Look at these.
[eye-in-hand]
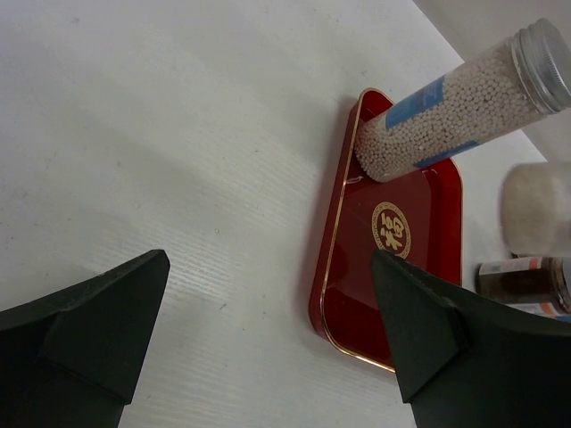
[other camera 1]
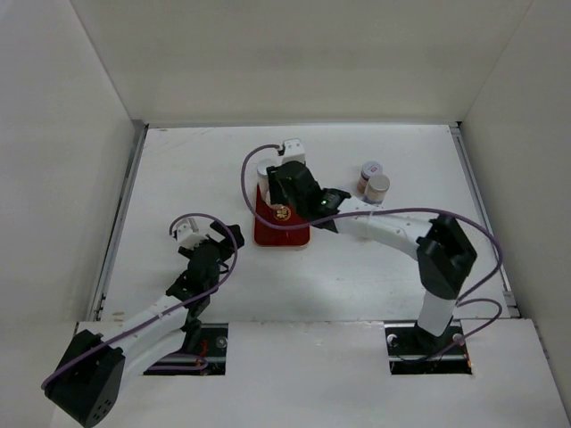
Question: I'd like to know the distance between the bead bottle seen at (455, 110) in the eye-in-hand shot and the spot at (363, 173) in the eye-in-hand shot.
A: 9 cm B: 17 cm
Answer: A

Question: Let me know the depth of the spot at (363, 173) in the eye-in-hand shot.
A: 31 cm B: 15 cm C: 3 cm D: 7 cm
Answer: A

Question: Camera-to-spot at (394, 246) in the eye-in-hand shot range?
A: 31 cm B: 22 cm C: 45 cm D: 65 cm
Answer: A

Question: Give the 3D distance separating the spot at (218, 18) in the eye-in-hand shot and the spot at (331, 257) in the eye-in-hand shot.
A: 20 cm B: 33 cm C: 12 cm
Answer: A

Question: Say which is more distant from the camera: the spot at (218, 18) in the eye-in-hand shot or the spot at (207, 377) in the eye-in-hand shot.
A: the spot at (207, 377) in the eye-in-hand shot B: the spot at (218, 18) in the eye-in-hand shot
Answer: B

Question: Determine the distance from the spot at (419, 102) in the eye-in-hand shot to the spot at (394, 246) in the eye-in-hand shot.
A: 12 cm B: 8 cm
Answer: A

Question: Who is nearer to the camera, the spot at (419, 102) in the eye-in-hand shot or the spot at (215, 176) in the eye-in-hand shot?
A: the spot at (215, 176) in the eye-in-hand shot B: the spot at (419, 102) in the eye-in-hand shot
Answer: A

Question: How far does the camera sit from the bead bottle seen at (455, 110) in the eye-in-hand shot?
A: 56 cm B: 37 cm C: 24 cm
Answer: C

